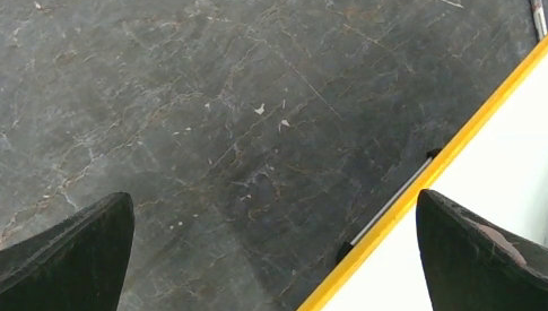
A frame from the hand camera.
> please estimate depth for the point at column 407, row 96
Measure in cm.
~47cm
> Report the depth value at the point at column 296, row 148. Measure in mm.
~431mm
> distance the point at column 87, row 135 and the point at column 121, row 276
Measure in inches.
~11in
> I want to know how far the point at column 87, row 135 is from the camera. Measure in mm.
~382mm
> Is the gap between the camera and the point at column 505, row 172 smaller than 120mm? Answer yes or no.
no
